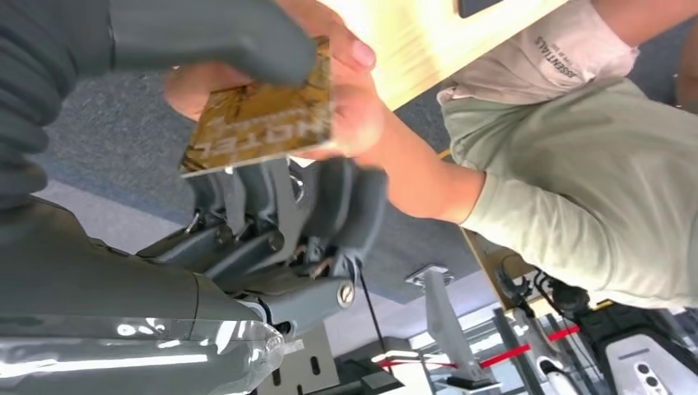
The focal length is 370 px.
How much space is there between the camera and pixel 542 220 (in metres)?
0.382

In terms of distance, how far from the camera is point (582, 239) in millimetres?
390

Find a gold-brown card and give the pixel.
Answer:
(259, 123)
